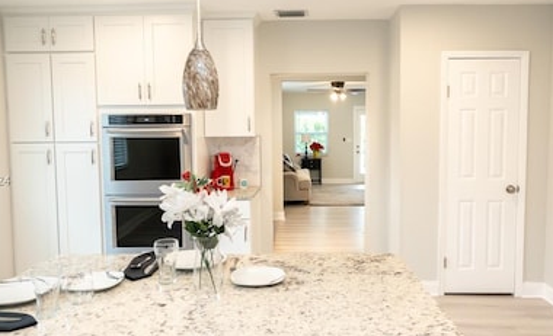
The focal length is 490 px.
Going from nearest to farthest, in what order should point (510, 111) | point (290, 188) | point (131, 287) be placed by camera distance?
point (131, 287)
point (510, 111)
point (290, 188)

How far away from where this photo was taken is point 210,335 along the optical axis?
135 centimetres

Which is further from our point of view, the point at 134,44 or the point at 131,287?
the point at 134,44

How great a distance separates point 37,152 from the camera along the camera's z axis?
4089 millimetres

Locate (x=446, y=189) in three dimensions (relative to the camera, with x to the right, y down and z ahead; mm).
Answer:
(1405, 182, 4002)

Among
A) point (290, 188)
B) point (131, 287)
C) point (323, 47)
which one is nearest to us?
point (131, 287)

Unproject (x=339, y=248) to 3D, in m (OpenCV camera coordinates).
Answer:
(0.78, 0.99, 5.98)

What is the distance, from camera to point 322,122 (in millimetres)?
12956

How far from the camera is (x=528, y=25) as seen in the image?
3927 mm

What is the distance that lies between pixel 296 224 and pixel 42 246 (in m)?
4.01

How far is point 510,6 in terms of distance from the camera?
3.92 m

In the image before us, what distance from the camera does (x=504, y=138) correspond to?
3966 mm

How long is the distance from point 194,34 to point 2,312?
2.93m

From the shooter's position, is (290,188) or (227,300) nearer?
(227,300)

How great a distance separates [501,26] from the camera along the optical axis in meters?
3.94

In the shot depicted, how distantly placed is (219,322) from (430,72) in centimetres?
316

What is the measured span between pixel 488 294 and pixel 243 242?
2.12 meters

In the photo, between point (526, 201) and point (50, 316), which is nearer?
point (50, 316)

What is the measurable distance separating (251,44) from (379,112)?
4.58ft

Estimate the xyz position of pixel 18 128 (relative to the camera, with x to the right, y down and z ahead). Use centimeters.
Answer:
(-211, -32, 407)

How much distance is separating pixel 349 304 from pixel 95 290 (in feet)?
2.89

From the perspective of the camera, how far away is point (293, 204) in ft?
31.1

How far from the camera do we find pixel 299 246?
6.03 m
